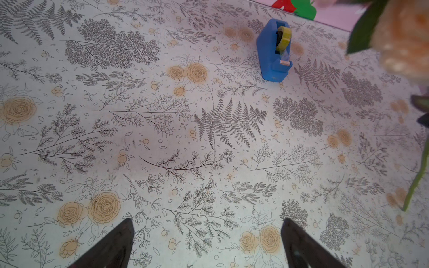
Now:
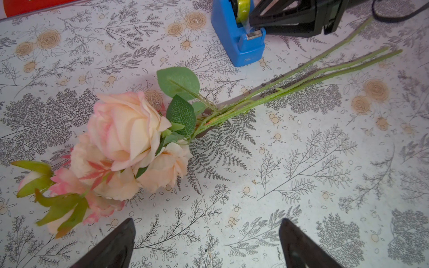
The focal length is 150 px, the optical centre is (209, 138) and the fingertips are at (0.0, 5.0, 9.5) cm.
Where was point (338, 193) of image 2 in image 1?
[302, 188]
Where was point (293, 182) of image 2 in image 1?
[277, 169]
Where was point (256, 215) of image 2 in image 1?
[246, 179]
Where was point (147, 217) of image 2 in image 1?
[171, 148]
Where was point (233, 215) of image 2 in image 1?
[231, 173]
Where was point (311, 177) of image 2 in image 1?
[289, 171]
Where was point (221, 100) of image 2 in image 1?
[246, 95]
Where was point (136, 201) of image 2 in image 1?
[167, 134]
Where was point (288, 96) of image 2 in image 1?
[291, 114]
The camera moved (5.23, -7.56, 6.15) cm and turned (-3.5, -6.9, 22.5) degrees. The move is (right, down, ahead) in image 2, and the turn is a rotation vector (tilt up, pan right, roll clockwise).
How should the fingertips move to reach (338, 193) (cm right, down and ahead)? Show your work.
Match in image 1: (302, 188)
Lens distortion: small
Without the rotation = (302, 188) rotated by (3.5, 6.9, -22.5) degrees = (339, 136)
Shift in y = 136 - 193 = -57 px
Pixels from centre = 136 - 138 = -2 px
Depth = (focal length * move down - pixels from centre * move ahead) / shift = (150 * (-7.56) - (-2) * 6.15) / (-57) = (-1134 - (-12.3)) / (-57) = -1121.7 / (-57) = 19.7 cm
Right of the camera ~ 17.1 cm
Down from the camera ~ 6.6 cm
Offset = (right, down, depth) - fingertips = (17.1, 6.6, 19.7) - (0.0, 5.0, 9.5) = (17.1, 1.6, 10.2) cm
Is that point where the fingertips would close? no
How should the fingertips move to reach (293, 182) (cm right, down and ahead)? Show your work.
Match in image 1: (277, 169)
Lens distortion: small
Without the rotation = (277, 169) rotated by (3.5, 6.9, -22.5) degrees = (305, 128)
Shift in y = 128 - 182 = -54 px
Pixels from centre = 128 - 138 = -10 px
Depth = (focal length * move down - pixels from centre * move ahead) / shift = (150 * (-7.56) - (-10) * 6.15) / (-54) = (-1134 - (-61.5)) / (-54) = -1072.5 / (-54) = 19.9 cm
Right of the camera ~ 11.2 cm
Down from the camera ~ 5.4 cm
Offset = (right, down, depth) - fingertips = (11.2, 5.4, 19.9) - (0.0, 5.0, 9.5) = (11.2, 0.4, 10.4) cm
Is that point where the fingertips would close? no
